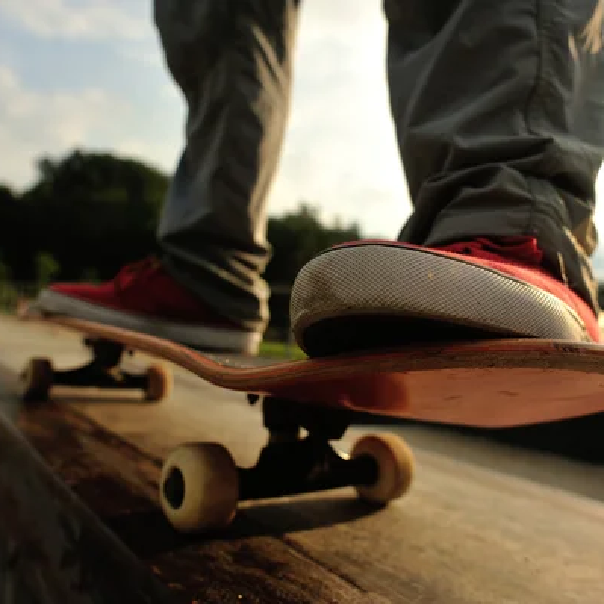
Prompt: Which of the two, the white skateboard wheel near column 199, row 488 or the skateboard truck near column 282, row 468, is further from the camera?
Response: skateboard truck

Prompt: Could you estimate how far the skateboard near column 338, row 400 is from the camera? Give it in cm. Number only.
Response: 50

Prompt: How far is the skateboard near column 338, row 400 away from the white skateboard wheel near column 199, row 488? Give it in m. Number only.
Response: 0.11

